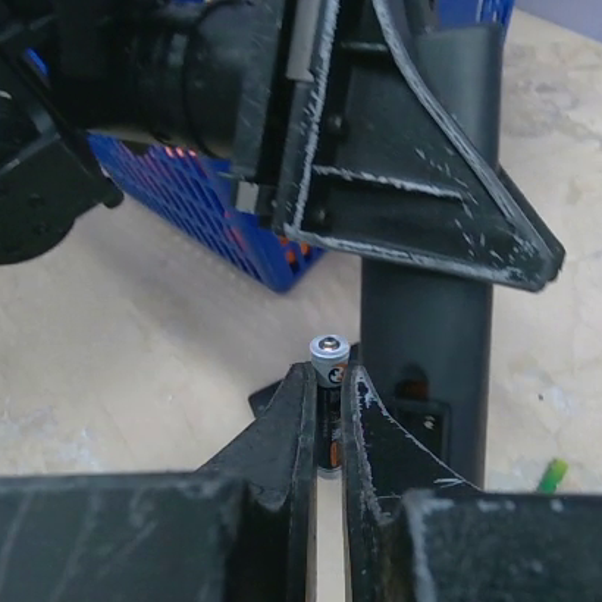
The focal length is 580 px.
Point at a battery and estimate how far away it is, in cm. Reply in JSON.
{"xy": [329, 350], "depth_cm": 14.2}
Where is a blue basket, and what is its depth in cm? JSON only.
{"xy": [175, 182], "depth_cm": 43.1}
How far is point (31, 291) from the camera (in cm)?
52.5
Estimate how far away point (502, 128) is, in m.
0.549
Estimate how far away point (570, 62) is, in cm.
58.8
